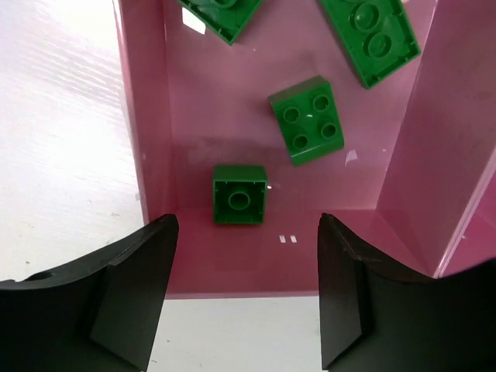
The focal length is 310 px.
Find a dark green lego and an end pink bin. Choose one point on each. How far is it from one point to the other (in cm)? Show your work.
Dark green lego: at (304, 108), depth ~ 16.2 cm
End pink bin: at (411, 184), depth ~ 17.8 cm
Offset in the image plane ~ 7.7 cm
Depth offset = 17.8 - 16.2 = 1.6 cm
Straight-line distance = sqrt(offset in the image plane**2 + depth offset**2) = sqrt(7.7**2 + 1.6**2) = 7.9 cm
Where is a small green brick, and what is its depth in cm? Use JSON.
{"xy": [226, 17], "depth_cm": 14.0}
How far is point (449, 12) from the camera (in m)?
0.146
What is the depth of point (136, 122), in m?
0.122
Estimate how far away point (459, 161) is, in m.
0.141
